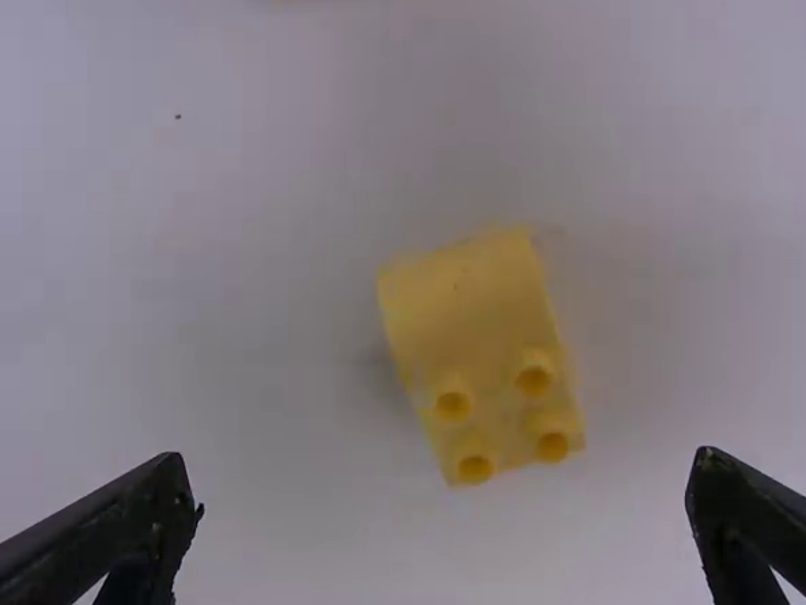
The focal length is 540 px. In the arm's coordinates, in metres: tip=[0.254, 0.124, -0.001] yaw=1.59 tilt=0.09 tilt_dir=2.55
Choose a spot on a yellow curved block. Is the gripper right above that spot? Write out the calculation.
Yellow curved block: pixel (469, 306)
Spot straight below the gripper: (437, 438)
Error right in the picture ≈ 0.007 m
Error up in the picture ≈ 0.027 m
Picture right, in the arm's axes = (cos(yaw), sin(yaw)) = (cos(1.59), sin(1.59)) = (-0.019, 1.000)
Picture up, in the arm's axes = (-sin(yaw), cos(yaw)) = (-1.000, -0.019)
Move = error right × picture right + error up × picture up = 0.007 × (-0.019, 1.000) + 0.027 × (-1.000, -0.019) = (-0.027, 0.006) m
Goal = tip + move = (0.254, 0.124) + (-0.027, 0.006) = (0.227, 0.130) m
Distance to move = √((-0.027)² + 0.006²) = 0.028 m
Lined up (within 0.02 m)? 0.028 ≥ 0.02, so no
